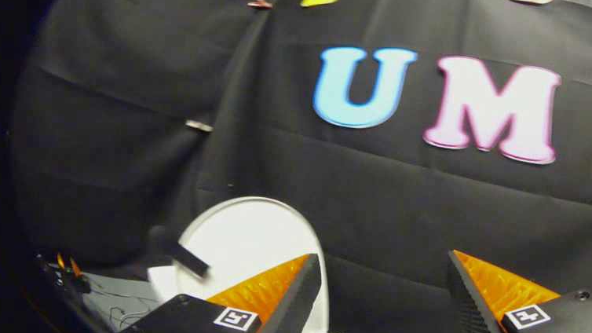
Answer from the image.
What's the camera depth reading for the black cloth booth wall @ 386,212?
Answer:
The camera is 685 millimeters from the black cloth booth wall @ 386,212.
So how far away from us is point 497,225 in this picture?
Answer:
Roughly 504 millimeters from the viewpoint.
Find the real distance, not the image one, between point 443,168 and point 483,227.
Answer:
They're about 221 millimeters apart.
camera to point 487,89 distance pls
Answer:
Its depth is about 561 millimeters.
